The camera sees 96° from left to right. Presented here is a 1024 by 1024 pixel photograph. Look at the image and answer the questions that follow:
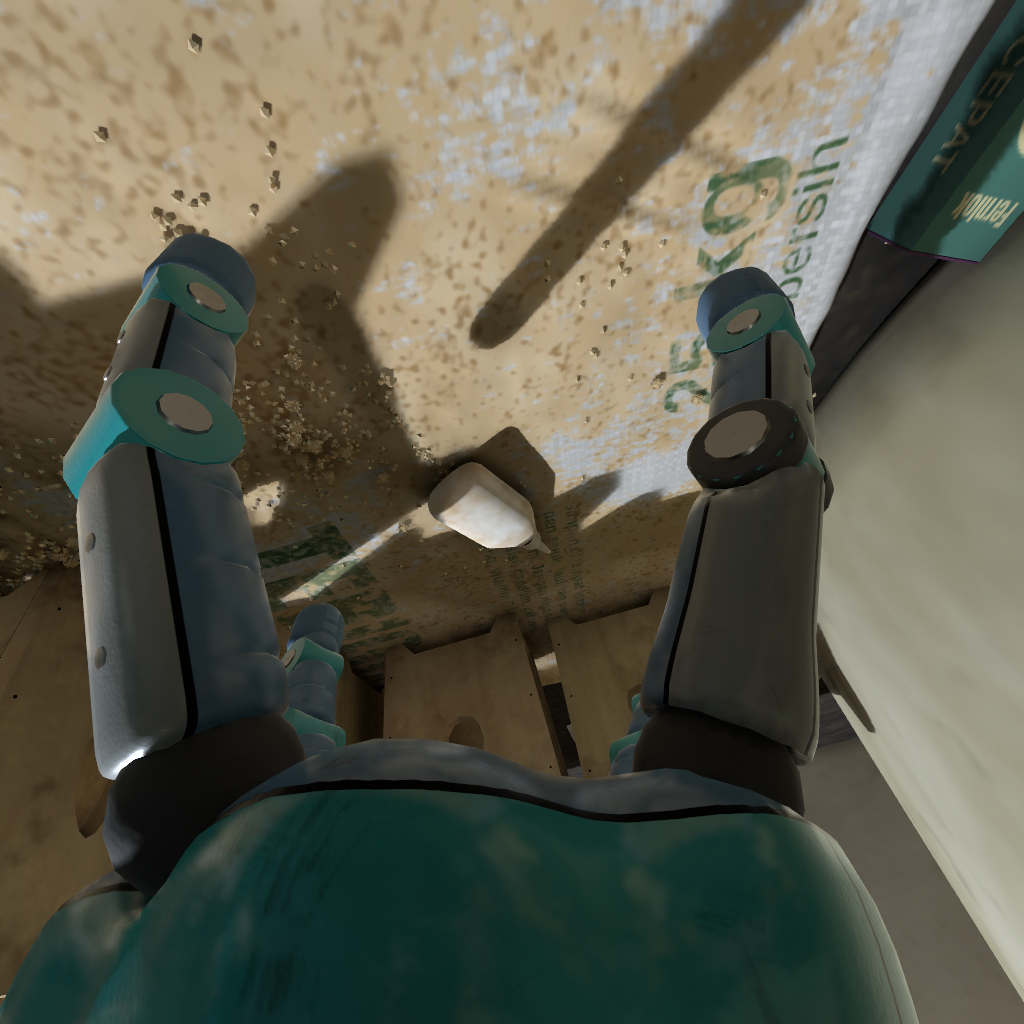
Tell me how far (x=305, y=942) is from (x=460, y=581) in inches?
10.39

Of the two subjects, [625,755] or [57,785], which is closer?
[625,755]

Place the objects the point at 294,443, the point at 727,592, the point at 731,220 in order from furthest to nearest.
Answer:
the point at 294,443
the point at 731,220
the point at 727,592

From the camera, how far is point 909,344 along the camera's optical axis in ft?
0.641

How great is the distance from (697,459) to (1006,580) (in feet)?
0.600

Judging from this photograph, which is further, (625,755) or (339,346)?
(339,346)

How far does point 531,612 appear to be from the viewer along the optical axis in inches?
13.23

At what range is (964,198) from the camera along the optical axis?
0.155m

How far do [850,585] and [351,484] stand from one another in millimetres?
249

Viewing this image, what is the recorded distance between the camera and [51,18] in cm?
9.6

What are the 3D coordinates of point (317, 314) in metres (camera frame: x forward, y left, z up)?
(0.151, 0.064, 0.065)

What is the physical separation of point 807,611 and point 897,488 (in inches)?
8.00

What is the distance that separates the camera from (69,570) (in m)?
0.206

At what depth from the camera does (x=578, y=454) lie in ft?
0.737

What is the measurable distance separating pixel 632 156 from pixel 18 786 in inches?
11.57

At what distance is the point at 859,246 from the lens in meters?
0.186

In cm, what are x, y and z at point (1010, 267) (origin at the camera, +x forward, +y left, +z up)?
(16.8, -18.2, 9.0)

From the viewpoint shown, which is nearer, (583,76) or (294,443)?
(583,76)

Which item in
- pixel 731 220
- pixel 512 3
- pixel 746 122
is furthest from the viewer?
pixel 731 220

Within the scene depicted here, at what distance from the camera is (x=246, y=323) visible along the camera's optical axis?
7.8 centimetres

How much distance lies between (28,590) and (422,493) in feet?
0.572

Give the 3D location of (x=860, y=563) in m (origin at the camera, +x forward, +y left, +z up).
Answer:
(0.222, -0.168, -0.025)

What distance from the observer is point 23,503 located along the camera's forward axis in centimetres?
18.1
